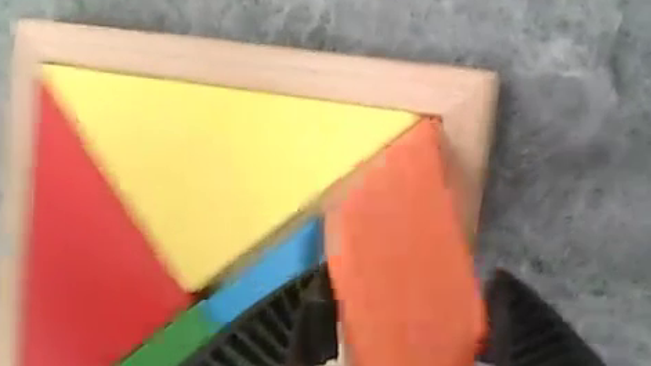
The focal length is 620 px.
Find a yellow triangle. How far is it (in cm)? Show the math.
Position in the image: (212, 165)
Opposite edges: (205, 283), (231, 88)
Span in the image = sqrt((231 - 205)**2 + (283 - 88)**2) = 197 px
Actual span ~ 4.7 cm
Depth = focal length * actual span / span in the image = 620 * 4.7 / 197 = 14.8 cm
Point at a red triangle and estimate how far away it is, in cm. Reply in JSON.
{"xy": [98, 289], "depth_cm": 15.9}
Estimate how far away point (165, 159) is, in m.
0.150
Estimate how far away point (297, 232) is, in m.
0.144
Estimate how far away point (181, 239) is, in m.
0.151
